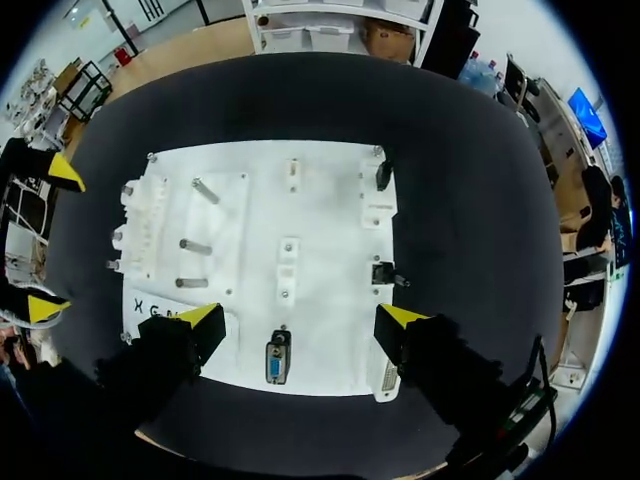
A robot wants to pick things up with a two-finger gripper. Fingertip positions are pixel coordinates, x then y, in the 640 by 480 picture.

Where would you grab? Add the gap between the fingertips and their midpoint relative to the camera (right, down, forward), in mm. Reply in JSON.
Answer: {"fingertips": [[356, 182], [409, 189]], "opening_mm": 50, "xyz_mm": [66, -42, 173]}

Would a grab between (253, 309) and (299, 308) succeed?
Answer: No

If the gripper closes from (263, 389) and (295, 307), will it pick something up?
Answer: Yes

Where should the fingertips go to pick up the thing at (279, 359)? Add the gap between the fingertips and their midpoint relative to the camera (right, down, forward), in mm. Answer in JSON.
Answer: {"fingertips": [[258, 350], [304, 355]], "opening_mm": 38, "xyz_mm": [-22, 97, 151]}

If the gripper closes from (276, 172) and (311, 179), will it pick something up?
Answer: Yes

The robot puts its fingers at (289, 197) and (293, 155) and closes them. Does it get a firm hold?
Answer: Yes

